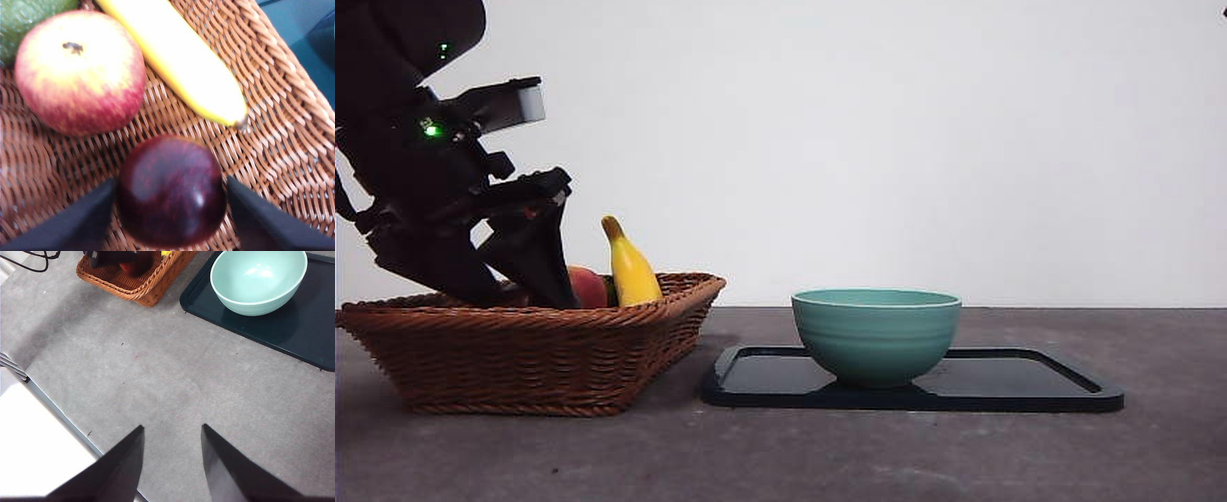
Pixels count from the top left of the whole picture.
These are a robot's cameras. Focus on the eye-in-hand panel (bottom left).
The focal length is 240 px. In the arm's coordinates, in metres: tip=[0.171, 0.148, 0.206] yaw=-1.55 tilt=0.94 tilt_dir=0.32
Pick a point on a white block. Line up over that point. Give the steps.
White block: pixel (31, 449)
Going straight down, the gripper lands at: (229, 474)
Offset right in the picture ≈ -0.308 m
Offset up in the picture ≈ 0.045 m
Picture right, in the arm's axes = (cos(yaw), sin(yaw)) = (cos(-1.55), sin(-1.55)) = (0.021, -1.000)
Picture up, in the arm's axes = (-sin(yaw), cos(yaw)) = (1.000, 0.021)
Move = offset right × picture right + offset up × picture up = -0.308 × (0.021, -1.000) + 0.045 × (1.000, 0.021) = (0.039, 0.309) m
Target = tip + move = (0.171, 0.148) + (0.039, 0.309) = (0.210, 0.457) m
Length of the move = √(0.039² + 0.309²) = 0.311 m
Lined up before the move (within 0.02 m)? 0.311 ≥ 0.02, so no
